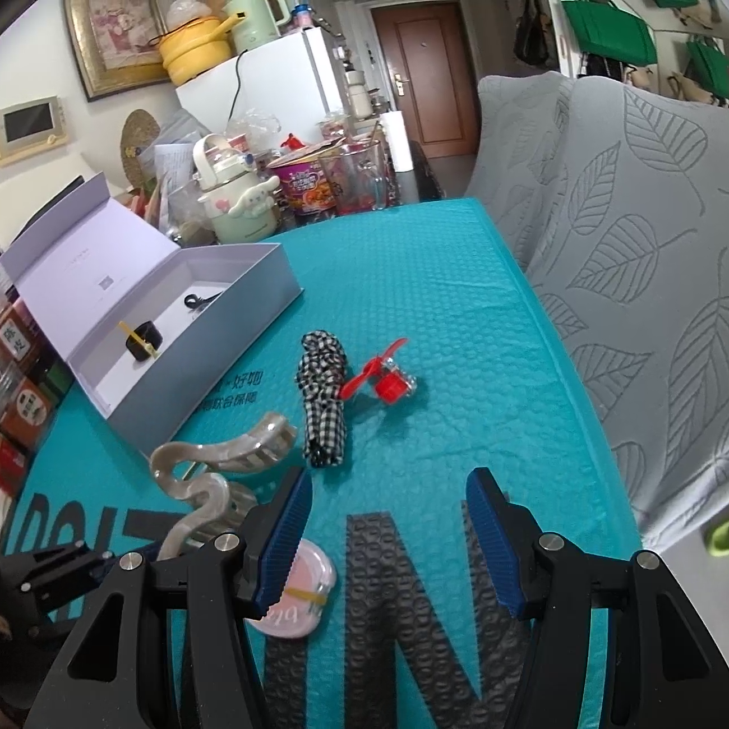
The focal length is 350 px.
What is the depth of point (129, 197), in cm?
52.9
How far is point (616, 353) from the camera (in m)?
0.294
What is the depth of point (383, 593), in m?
0.142
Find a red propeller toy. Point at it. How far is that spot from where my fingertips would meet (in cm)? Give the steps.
Where the fingertips would meet: at (391, 477), depth ≈ 12.9 cm
Red propeller toy: at (395, 383), depth ≈ 20.5 cm
Ahead = object depth − fingertip depth = 20.5 − 12.9 = 7.6 cm
Right of the fingertips ≈ 0.2 cm
Down from the fingertips ≈ -3.6 cm
Straight-line distance = √(ahead² + right² + down²) = √(7.6² + 0.2² + (-3.6)²) = 8.4 cm
